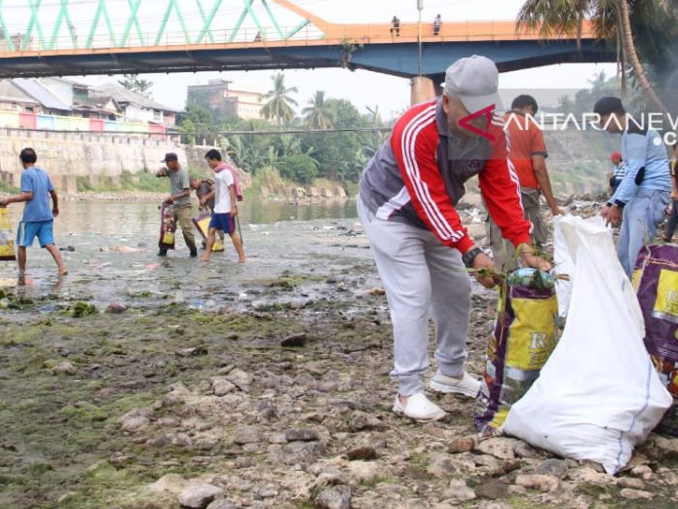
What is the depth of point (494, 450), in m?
3.271
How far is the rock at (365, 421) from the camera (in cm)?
366.2
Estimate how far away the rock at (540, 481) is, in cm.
298.2
